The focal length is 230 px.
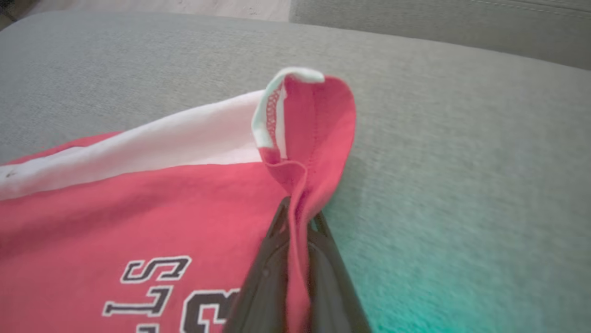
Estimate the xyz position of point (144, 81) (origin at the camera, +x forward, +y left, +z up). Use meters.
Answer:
(0.162, 0.110, 0.075)

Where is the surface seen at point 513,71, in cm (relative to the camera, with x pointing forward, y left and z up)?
(12.0, -12.0, 6.3)

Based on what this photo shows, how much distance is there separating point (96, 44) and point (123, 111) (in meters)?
0.122

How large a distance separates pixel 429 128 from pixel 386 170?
0.032 m

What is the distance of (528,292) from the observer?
7.3 centimetres

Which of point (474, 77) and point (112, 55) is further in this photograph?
point (112, 55)

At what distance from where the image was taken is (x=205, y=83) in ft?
0.488

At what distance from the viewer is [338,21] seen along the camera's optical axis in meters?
0.266

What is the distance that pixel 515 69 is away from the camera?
0.120 m

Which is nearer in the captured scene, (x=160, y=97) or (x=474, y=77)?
(x=474, y=77)

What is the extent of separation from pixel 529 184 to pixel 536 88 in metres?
0.064

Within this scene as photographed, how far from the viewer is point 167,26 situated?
0.646 feet

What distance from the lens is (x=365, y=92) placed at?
12.4cm

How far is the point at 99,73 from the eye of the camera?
178 mm

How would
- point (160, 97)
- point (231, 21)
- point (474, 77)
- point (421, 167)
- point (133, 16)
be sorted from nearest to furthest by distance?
point (421, 167) < point (474, 77) < point (160, 97) < point (231, 21) < point (133, 16)

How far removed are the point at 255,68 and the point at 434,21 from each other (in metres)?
0.210

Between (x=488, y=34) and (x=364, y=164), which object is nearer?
(x=364, y=164)

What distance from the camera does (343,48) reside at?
14.7 centimetres

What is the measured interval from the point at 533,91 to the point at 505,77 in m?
0.015

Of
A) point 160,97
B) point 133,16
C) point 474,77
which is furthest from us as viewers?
point 133,16

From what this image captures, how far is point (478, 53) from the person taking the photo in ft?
0.424

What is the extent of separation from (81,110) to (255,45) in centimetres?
13.6

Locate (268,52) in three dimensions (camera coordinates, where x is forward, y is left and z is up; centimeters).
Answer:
(15.5, 1.9, 9.2)
